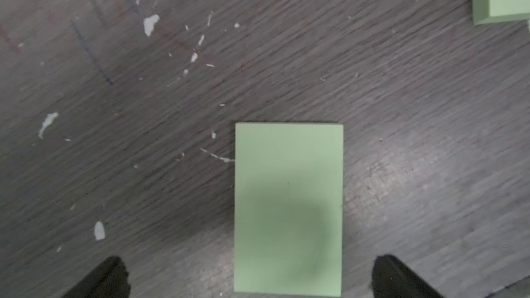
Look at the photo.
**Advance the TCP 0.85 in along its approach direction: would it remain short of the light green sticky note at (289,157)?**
yes

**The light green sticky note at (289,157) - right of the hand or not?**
yes

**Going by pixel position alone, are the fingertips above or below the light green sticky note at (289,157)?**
below

